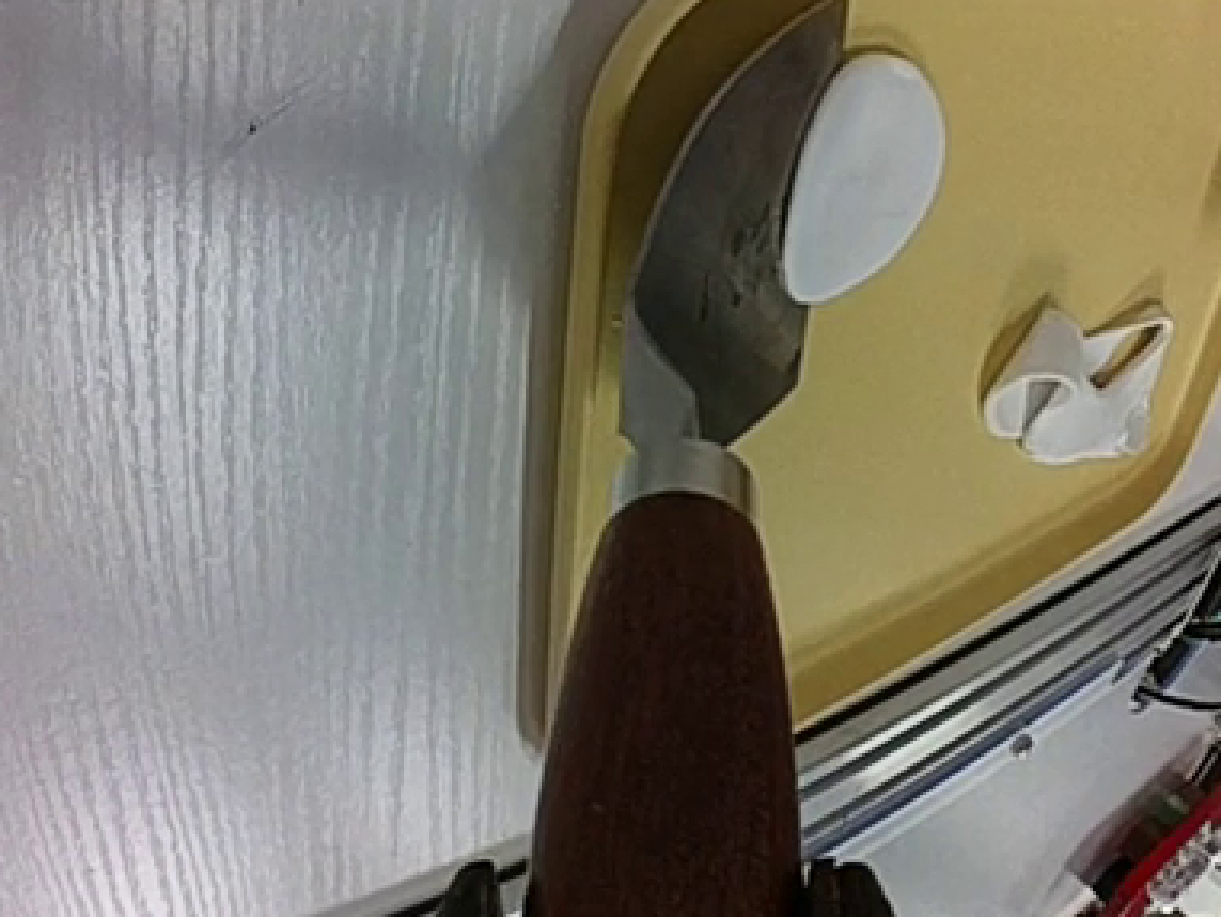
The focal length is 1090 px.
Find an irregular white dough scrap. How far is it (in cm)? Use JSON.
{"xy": [866, 174], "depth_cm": 21.4}
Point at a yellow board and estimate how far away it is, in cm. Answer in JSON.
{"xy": [1116, 100], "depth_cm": 28.5}
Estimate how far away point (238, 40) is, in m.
0.139
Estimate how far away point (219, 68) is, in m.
0.140
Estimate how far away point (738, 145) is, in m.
0.177
